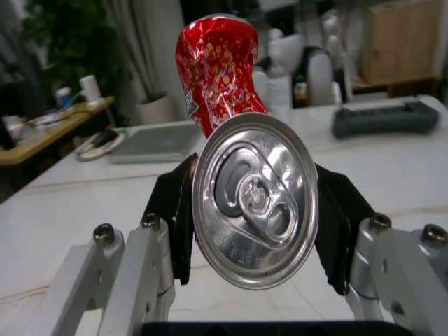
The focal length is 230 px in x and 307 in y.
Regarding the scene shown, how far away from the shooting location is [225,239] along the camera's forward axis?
0.104m

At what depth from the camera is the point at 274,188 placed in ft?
0.346

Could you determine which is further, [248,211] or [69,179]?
[69,179]

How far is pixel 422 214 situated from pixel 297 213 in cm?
29.9

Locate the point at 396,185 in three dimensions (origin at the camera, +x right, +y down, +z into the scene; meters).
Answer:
(0.265, 0.017, 0.337)

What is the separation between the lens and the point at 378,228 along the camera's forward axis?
80 millimetres

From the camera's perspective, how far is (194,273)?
317 mm

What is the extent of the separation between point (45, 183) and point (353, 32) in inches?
79.03

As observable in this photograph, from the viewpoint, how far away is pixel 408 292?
0.202ft

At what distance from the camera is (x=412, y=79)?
1488 mm

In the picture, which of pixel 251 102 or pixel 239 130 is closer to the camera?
pixel 239 130

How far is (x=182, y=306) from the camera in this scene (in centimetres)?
28.7

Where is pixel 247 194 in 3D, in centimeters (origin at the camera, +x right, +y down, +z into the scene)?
(1.2, 0.8, 10.5)

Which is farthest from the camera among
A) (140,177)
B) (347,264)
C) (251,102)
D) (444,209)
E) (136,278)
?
(140,177)

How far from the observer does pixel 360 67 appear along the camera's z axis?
1778 millimetres

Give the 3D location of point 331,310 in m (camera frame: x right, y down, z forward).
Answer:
(0.120, 0.113, 0.241)

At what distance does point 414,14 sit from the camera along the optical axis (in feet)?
4.511

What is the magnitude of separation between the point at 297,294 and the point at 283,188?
0.195 metres

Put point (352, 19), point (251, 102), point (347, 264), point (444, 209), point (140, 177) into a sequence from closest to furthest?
point (347, 264), point (251, 102), point (444, 209), point (140, 177), point (352, 19)

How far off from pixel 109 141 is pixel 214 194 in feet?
2.339

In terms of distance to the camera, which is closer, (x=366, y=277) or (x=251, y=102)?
(x=366, y=277)

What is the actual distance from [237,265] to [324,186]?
4.8 centimetres

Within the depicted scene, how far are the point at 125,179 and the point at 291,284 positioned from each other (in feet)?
1.413
